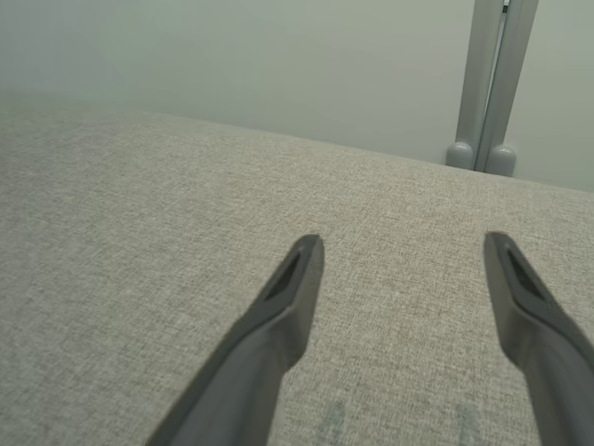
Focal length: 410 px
(1) What distance is there between point x=481, y=21 and point x=516, y=219?
(A) 12.9 in
(B) 20.2 in
Solution: A
(2) Pick the farther one: point x=516, y=219 or point x=305, y=403.
(A) point x=516, y=219
(B) point x=305, y=403
Solution: A
(3) Is it point x=481, y=21 or point x=515, y=437 that's closer to the camera?
(A) point x=515, y=437
(B) point x=481, y=21
Solution: A
(4) distance camera point x=169, y=68
(A) 12.1 in
(B) 25.6 in
Solution: B
(5) Identify the one closer to the camera: point x=442, y=11 or point x=285, y=159.
(A) point x=285, y=159
(B) point x=442, y=11
Solution: A
